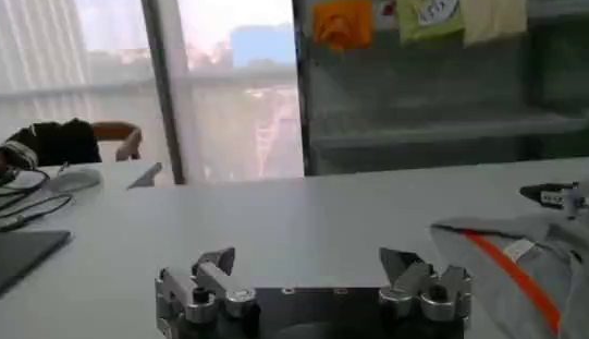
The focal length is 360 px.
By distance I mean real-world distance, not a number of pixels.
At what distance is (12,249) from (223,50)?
1.42m

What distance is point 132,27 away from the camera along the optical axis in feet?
5.68

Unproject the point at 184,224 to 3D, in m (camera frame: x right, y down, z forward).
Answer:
(-0.165, 0.082, 0.535)

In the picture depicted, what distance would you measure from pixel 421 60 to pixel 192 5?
3.523 ft

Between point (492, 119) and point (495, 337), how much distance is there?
3.768 ft

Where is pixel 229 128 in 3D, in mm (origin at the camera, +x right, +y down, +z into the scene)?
(-337, -213, 1839)

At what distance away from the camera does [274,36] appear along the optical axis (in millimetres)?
1676

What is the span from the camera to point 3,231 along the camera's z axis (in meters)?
0.55

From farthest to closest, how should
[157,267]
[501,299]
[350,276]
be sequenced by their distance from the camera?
[157,267] > [350,276] > [501,299]

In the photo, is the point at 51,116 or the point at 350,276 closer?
the point at 350,276

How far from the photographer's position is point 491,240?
1.298ft

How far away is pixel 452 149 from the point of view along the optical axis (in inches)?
61.80

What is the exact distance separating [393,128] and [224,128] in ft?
3.00

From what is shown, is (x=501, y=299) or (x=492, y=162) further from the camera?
(x=492, y=162)

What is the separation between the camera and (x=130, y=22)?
172.2 centimetres

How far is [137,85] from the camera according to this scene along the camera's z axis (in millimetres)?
1817

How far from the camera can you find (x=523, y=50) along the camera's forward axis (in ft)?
4.79

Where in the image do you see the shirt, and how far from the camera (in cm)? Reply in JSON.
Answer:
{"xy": [525, 282], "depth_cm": 32.9}
